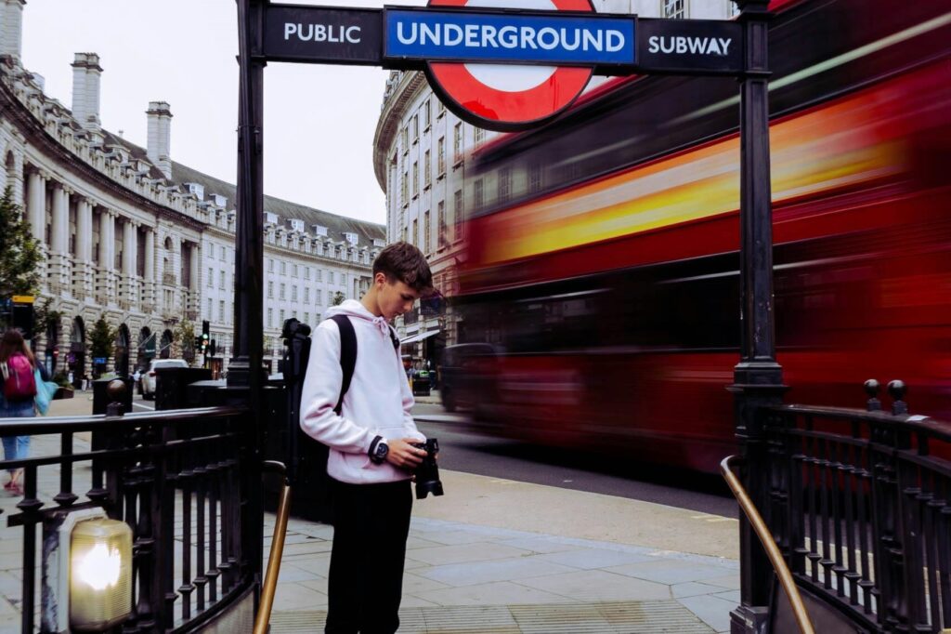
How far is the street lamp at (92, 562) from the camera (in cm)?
243.8
